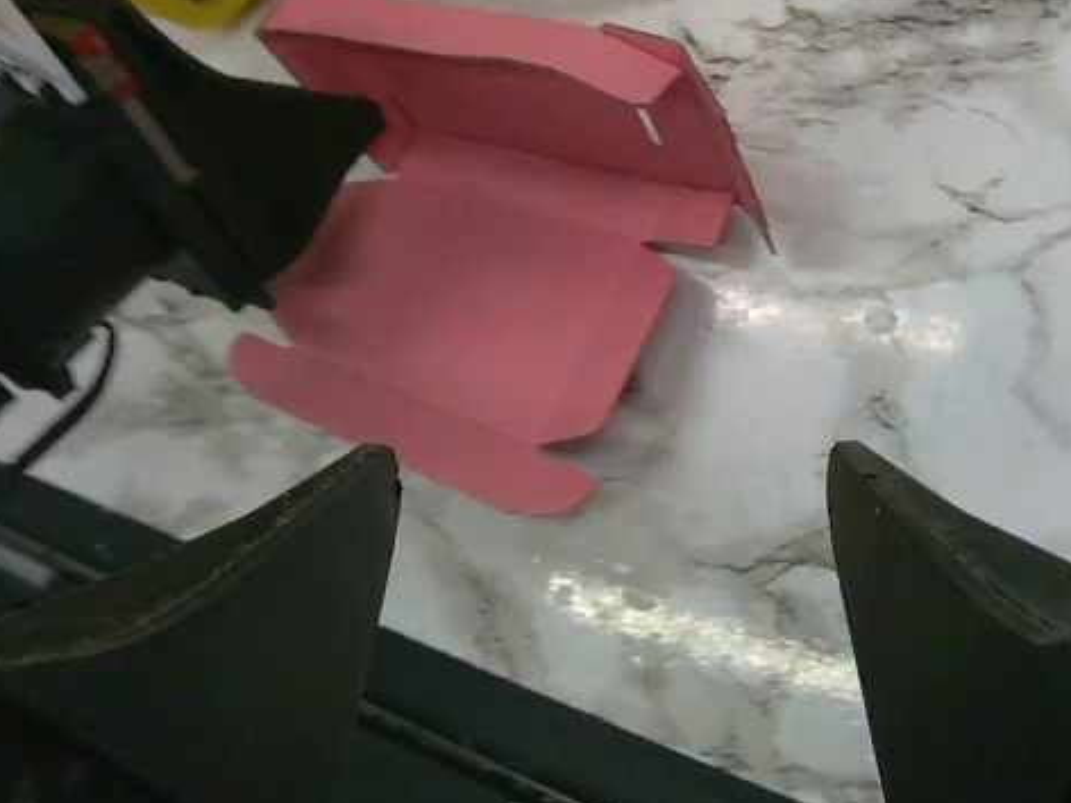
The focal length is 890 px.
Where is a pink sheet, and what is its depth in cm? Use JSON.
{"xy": [470, 305], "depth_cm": 31.7}
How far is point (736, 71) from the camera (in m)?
0.315
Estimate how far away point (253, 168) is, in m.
0.285
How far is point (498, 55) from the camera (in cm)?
25.7
